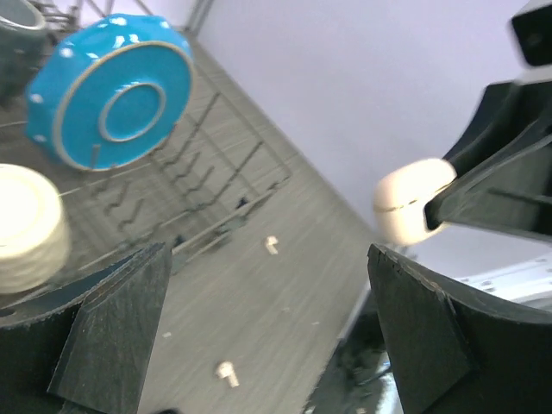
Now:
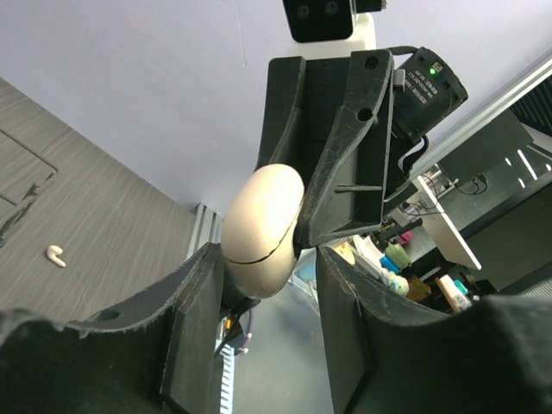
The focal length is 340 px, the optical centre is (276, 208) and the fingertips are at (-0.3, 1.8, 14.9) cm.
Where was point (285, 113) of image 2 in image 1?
[483, 128]
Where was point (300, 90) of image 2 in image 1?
[506, 110]
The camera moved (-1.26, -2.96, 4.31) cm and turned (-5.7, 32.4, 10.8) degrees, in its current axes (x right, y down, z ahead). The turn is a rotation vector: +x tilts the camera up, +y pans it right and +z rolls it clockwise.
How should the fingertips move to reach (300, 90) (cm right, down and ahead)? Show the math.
Same point in image 1: (506, 110)
Lens distortion: too large to triangulate
Depth by eye ≈ 20.1 cm
Right of the camera = (x - centre x) * depth / focal length = (300 - 276) * 20.1 / 340 = 1.4 cm
Down from the camera = (y - centre y) * depth / focal length = (90 - 208) * 20.1 / 340 = -7.0 cm
Offset = (right, down, depth) - fingertips = (1.4, -7.0, 20.1) - (-0.3, 1.8, 14.9) = (1.7, -8.8, 5.2) cm
Between the fingers? no
